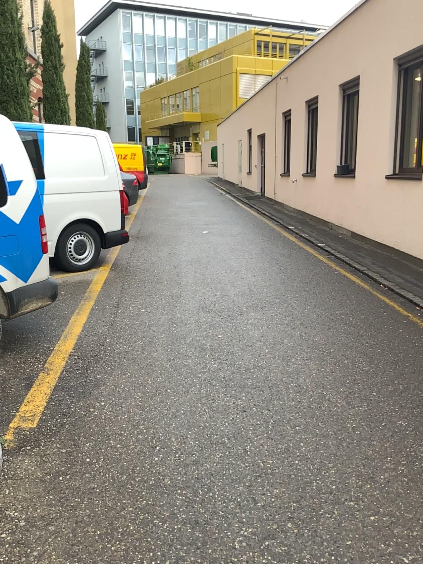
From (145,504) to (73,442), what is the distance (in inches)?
26.5

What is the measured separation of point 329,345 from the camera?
4421mm

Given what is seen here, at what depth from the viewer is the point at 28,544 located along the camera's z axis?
2133 mm

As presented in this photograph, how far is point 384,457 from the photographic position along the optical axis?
2784mm

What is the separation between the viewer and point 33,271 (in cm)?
402

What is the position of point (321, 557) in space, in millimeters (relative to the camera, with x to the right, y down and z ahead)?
(433, 1081, 2093)

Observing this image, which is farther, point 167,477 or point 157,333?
point 157,333

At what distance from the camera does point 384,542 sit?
218cm

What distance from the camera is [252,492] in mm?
2474

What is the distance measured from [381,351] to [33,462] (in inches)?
113

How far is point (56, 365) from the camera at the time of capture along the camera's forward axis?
3850mm

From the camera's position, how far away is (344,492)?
8.14 ft

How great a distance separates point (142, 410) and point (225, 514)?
1071 millimetres

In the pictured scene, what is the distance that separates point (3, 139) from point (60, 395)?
1873 millimetres

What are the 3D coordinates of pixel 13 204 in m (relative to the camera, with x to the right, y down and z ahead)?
(-1.46, -0.57, 3.88)

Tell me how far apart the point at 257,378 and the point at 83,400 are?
120cm

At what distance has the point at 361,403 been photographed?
3.40 m

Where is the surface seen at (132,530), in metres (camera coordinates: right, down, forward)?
(-0.33, 1.04, 2.23)

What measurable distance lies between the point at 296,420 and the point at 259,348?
1189 mm
